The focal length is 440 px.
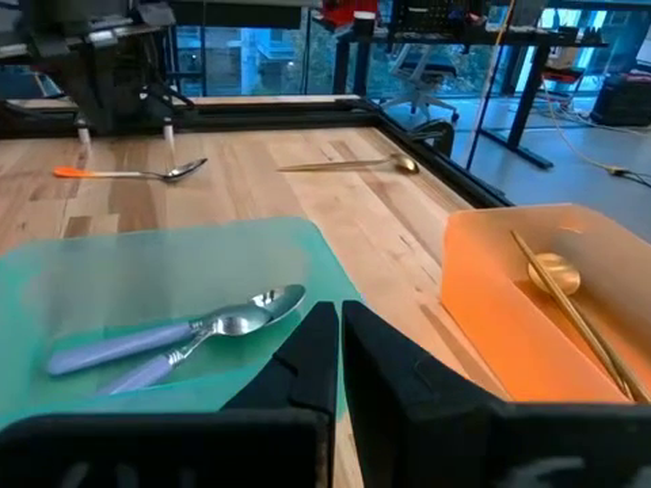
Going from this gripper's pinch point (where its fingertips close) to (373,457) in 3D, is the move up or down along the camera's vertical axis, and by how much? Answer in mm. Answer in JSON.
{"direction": "down", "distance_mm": 17}

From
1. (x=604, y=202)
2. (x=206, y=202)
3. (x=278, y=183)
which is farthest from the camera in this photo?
(x=604, y=202)

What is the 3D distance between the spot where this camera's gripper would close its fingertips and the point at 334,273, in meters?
0.152

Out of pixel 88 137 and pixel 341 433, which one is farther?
pixel 88 137

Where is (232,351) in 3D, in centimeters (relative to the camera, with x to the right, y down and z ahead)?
(-6.0, 6.9, 27.7)

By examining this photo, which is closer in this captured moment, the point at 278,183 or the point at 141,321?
the point at 141,321

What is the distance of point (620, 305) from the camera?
0.323 meters

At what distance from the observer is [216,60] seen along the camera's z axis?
331.5 cm

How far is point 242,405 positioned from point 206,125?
0.613 m

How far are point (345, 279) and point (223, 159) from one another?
0.346 metres

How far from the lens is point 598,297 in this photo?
338 mm

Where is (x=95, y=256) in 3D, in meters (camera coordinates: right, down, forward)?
(-0.142, 0.008, 0.263)

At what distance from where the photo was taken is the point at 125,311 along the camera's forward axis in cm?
28.6

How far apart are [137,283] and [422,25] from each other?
88.23 inches

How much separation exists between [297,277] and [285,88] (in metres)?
3.375

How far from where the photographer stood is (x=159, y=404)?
0.183 m

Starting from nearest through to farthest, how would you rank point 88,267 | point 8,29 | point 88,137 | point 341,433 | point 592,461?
point 592,461, point 341,433, point 88,267, point 8,29, point 88,137

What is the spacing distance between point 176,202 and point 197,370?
0.740ft

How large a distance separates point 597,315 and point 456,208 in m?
0.183

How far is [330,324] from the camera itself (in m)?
0.088

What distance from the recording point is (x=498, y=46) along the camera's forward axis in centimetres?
233.3

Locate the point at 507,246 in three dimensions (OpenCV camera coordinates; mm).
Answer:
(139, 2, 346)

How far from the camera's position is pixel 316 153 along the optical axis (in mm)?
582

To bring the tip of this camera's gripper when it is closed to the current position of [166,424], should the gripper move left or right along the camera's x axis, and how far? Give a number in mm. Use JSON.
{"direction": "left", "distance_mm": 16}

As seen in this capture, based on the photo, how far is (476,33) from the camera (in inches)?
89.70

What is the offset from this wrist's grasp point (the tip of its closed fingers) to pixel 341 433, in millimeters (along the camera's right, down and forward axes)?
(4, 84, 130)

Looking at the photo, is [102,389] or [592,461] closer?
[592,461]
